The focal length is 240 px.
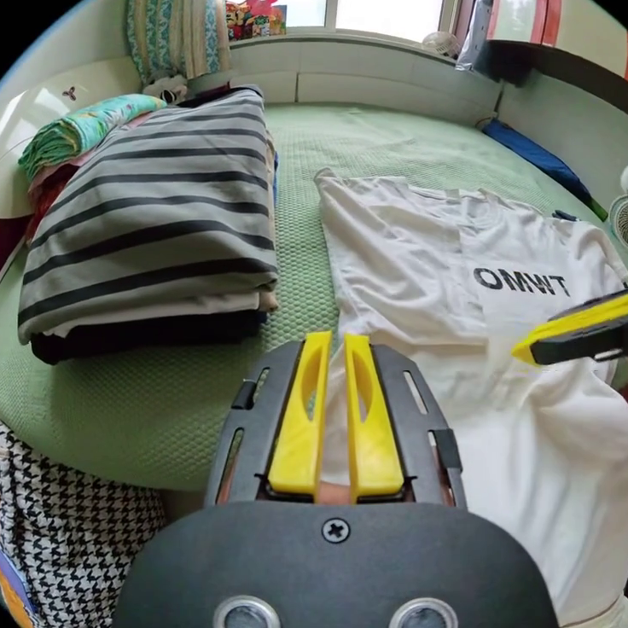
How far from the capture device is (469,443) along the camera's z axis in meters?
0.166

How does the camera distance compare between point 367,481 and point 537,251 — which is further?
point 537,251

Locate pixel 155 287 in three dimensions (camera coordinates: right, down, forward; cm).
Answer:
(-12.4, -2.4, 16.7)

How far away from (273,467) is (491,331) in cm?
27.1

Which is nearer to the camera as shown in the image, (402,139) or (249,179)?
(249,179)

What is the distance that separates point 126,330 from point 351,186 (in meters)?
0.382

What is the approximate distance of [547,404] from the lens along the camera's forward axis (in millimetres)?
170

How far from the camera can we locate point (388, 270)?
27.8cm

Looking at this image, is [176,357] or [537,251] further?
[537,251]

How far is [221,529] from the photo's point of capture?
0.131ft

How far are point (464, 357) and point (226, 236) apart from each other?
0.813 ft

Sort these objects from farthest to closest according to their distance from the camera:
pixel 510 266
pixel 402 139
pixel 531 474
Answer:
pixel 402 139, pixel 510 266, pixel 531 474

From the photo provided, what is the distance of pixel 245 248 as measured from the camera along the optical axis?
0.186 m

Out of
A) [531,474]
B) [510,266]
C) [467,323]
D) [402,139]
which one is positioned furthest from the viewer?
[402,139]

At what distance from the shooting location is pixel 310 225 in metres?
0.324

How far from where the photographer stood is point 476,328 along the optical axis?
22.9 centimetres

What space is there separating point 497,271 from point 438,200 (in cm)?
18.7

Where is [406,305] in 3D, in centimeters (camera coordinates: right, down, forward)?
(9.9, -1.1, 24.6)

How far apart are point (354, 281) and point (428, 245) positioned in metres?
0.143

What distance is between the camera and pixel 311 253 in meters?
0.298

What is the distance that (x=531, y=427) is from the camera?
0.161 metres

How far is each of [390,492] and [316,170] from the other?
0.502 metres

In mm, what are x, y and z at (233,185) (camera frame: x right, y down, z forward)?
(-79, -125, 211)
